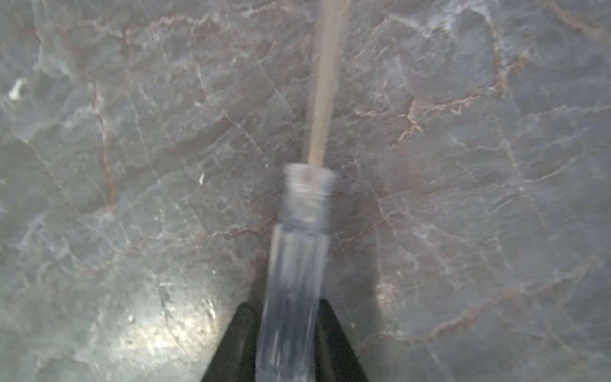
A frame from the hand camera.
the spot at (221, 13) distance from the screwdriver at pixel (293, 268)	8.5 cm.
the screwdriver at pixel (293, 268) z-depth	9.8 cm.
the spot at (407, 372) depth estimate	10.8 cm.
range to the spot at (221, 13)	8.7 cm.
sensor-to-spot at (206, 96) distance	9.1 cm.
